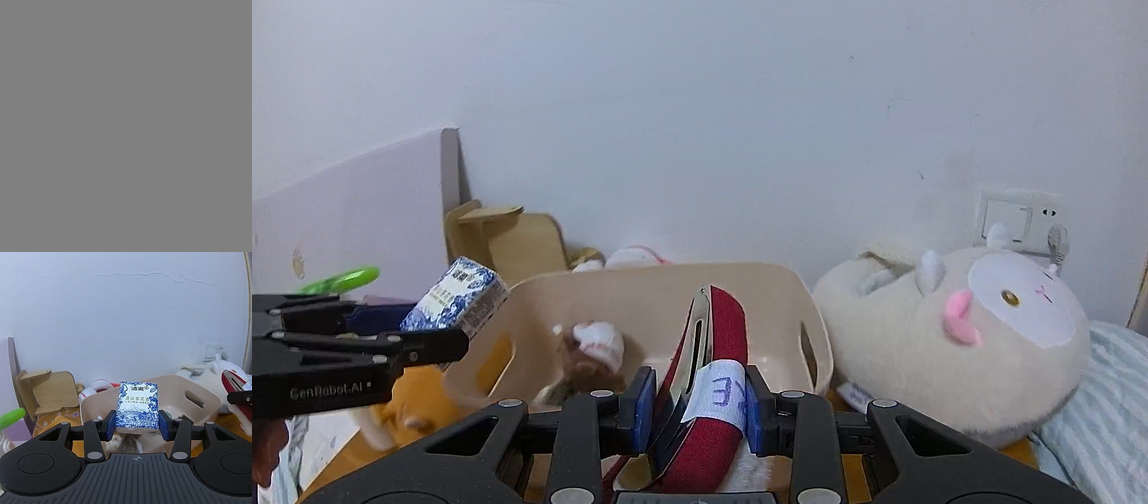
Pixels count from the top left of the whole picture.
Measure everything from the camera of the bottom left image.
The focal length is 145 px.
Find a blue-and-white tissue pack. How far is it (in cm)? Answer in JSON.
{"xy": [137, 405], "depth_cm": 15.0}
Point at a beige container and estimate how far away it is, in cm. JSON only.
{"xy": [202, 399], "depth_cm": 36.1}
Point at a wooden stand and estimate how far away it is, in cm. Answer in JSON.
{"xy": [47, 391], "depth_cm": 43.0}
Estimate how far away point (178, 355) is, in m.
0.587
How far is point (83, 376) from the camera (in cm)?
50.4
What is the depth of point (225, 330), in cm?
61.6
